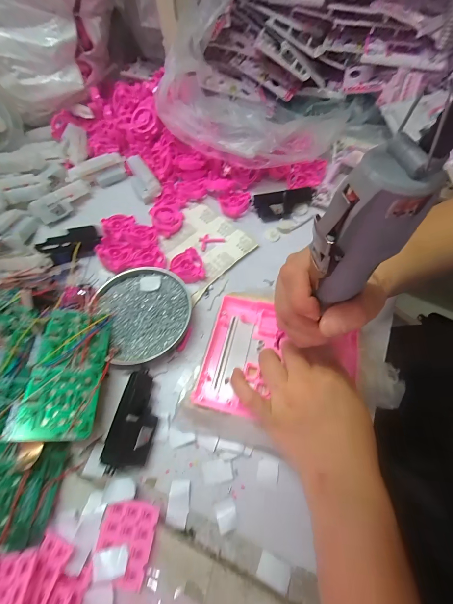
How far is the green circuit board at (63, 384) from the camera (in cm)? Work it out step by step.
Edges: (73, 310), (45, 442)
True size ≈ 15.1 cm
Apparent size = sqrt((73 - 45)^2 + (442 - 310)^2) = 135 px
Focal length ≈ 280 px
Distance from the camera = focal length * true size / apparent size = 280 * 15.1 / 135 = 31.3 cm
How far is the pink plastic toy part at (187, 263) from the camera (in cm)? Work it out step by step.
Edges: (185, 249), (203, 280)
True size ≈ 5.2 cm
Apparent size = sqrt((203 - 185)^2 + (280 - 249)^2) = 36 px
Distance from the camera = focal length * true size / apparent size = 280 * 5.2 / 36 = 40.4 cm
